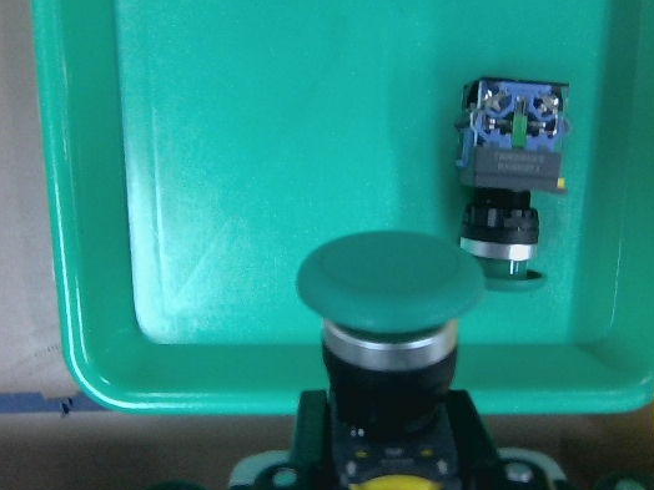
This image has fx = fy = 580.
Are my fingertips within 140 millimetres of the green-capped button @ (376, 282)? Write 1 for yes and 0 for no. 1
